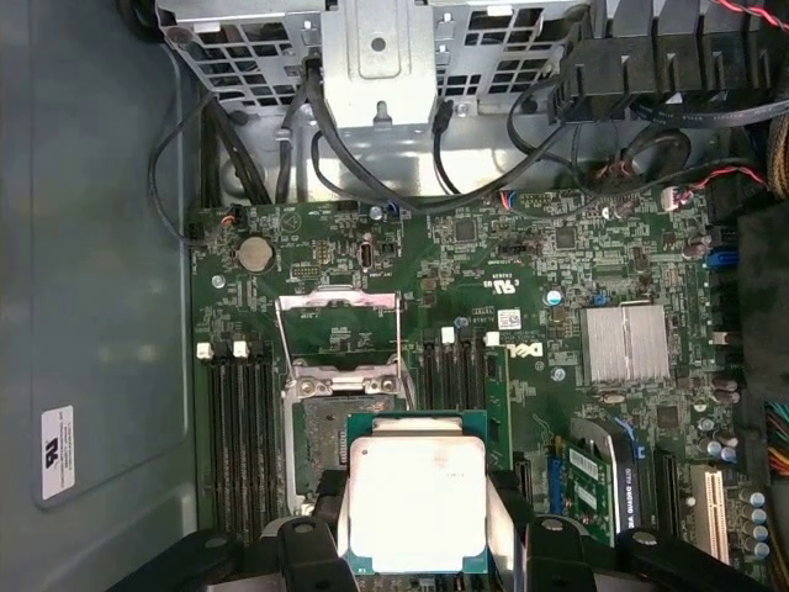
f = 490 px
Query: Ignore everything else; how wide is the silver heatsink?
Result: About 2 inches, judging by the image.
